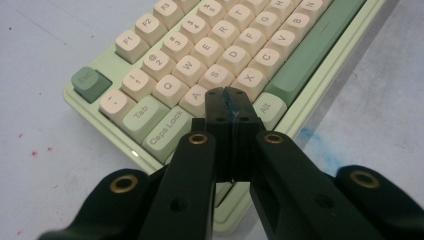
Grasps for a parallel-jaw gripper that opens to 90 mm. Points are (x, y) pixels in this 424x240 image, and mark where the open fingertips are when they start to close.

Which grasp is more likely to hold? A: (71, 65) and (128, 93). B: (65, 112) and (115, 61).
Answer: B

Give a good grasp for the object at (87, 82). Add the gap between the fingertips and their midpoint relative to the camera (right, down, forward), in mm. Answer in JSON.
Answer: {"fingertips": [[68, 107], [115, 65]], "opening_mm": 40, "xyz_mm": [-79, -23, 143]}

